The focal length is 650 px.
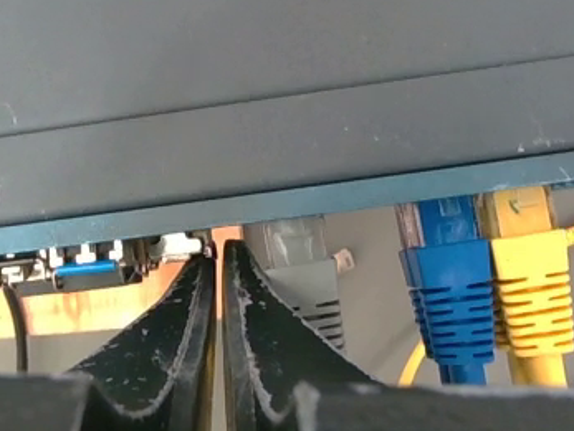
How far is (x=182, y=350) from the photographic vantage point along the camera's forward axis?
85 millimetres

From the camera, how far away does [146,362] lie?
0.08 m

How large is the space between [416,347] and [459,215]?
286mm

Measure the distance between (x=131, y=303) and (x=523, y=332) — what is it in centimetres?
30.6

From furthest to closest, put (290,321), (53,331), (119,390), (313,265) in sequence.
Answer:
(53,331) > (313,265) > (290,321) > (119,390)

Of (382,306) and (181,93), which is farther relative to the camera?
(382,306)

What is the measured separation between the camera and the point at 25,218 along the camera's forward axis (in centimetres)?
10.9

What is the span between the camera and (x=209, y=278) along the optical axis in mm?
118

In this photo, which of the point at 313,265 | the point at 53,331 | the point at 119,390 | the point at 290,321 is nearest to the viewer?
the point at 119,390

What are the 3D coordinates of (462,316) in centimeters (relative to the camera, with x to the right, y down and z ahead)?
(3.1, 1.8, 12.0)

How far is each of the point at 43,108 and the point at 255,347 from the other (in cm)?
5.7

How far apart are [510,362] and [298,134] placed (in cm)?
6.1

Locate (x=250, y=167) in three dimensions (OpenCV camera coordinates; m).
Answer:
(-0.006, -0.008, 0.109)

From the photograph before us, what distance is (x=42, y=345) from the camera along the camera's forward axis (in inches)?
15.65

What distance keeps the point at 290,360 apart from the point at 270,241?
40mm

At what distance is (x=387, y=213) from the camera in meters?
0.40

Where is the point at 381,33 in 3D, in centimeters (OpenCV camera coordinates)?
(1.6, -3.1, 11.0)

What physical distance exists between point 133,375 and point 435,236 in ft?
0.22

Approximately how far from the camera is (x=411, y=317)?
15.54 inches

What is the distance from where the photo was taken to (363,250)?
400 mm

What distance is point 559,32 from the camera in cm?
11.0

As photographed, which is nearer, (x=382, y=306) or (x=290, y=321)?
(x=290, y=321)
